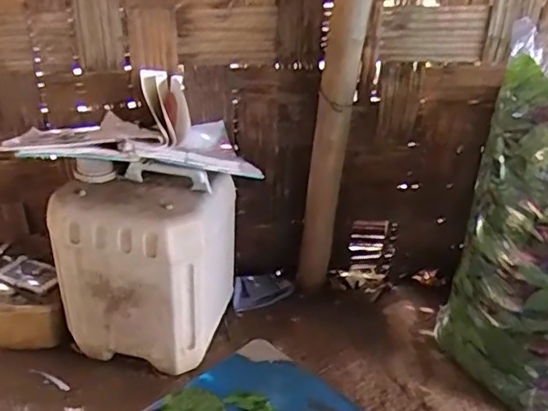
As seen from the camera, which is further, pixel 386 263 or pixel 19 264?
pixel 386 263

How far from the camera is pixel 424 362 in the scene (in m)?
1.13

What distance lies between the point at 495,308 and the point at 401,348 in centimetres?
23.7

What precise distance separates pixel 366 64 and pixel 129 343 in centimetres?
66.2

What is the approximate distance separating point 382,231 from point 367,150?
20.5cm

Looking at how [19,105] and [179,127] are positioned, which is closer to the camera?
[179,127]

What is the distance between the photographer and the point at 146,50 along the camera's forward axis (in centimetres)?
107.6

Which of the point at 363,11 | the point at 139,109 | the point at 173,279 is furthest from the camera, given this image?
the point at 139,109

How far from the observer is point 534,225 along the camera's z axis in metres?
0.94

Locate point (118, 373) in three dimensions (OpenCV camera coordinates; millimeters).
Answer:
(-288, 312, 1052)

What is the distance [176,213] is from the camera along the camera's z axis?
3.018ft

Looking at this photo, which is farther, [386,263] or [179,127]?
[386,263]

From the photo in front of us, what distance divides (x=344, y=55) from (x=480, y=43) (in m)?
0.24

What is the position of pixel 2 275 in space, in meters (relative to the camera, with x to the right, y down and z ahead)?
(-0.517, 0.135, 1.102)

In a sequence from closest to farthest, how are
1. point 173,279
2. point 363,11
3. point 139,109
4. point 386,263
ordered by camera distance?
1. point 173,279
2. point 363,11
3. point 139,109
4. point 386,263

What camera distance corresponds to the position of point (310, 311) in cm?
122.3

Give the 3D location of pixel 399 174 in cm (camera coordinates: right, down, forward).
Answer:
(26.2, -6.2, 120.6)

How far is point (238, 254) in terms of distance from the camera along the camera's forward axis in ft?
4.17

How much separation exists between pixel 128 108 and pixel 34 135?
0.620 ft

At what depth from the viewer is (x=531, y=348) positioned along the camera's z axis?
96.5 cm

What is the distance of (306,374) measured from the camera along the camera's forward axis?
700mm

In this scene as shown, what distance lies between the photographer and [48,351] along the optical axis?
1.08 m

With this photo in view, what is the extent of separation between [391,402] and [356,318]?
0.797 ft
